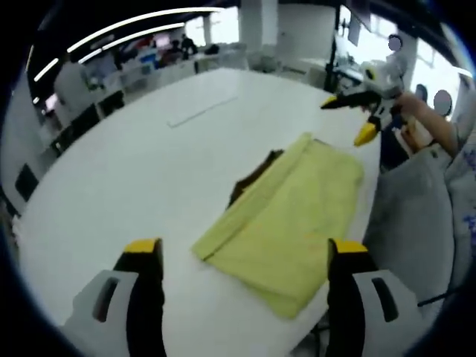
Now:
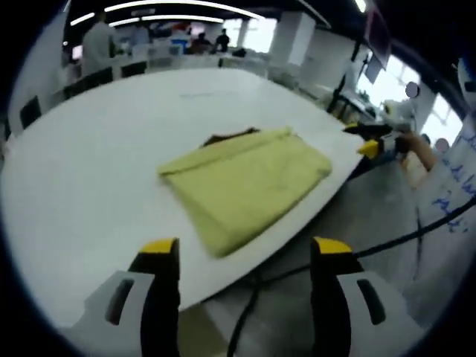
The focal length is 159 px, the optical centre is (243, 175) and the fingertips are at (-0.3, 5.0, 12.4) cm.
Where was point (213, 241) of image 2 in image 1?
[285, 311]
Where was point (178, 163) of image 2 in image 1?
[213, 237]
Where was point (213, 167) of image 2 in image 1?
[252, 226]
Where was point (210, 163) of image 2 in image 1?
[247, 223]
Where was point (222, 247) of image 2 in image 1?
[294, 313]
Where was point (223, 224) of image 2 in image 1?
[288, 294]
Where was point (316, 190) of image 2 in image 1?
[357, 207]
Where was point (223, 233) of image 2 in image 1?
[293, 302]
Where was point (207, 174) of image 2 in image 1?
[249, 238]
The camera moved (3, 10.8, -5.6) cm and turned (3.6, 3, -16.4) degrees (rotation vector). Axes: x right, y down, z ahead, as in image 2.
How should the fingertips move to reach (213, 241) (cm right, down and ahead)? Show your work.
Same point in image 1: (285, 311)
Lens distortion: too large to triangulate
Depth by eye ≈ 19.2 cm
Right of the camera ≈ -4.0 cm
Down from the camera ≈ 8.7 cm
Offset = (right, down, depth) - fingertips = (-4.0, 8.7, 19.2) - (-0.3, 5.0, 12.4) = (-3.7, 3.7, 6.8) cm
If I closed now, would that point be between the fingertips? no
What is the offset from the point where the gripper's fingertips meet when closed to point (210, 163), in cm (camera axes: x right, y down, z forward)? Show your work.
Same point in image 1: (247, 223)
Lens distortion: small
Without the rotation = (247, 223) rotated by (-3.6, -3, 16.4) degrees = (223, 232)
Shift in y = 232 - 163 = 69 px
Pixels from centre = 232 - 175 = 57 px
Depth = (focal length * move down - pixels from centre * move ahead) / shift = (159 * 10.8 - 57 * (-5.6)) / 69 = (1717.2 - (-319.2)) / 69 = 2036.4 / 69 = 29.5 cm
Right of the camera = (x - centre x) * depth / focal length = (210 - 243) * 29.5 / 159 = -6.1 cm
Down from the camera = (y - centre y) * depth / focal length = (163 - 175) * 29.5 / 159 = -2.2 cm
Offset = (right, down, depth) - fingertips = (-6.1, -2.2, 29.5) - (-0.3, 5.0, 12.4) = (-5.8, -7.2, 17.1) cm
If I closed now, would that point be between the fingertips? no
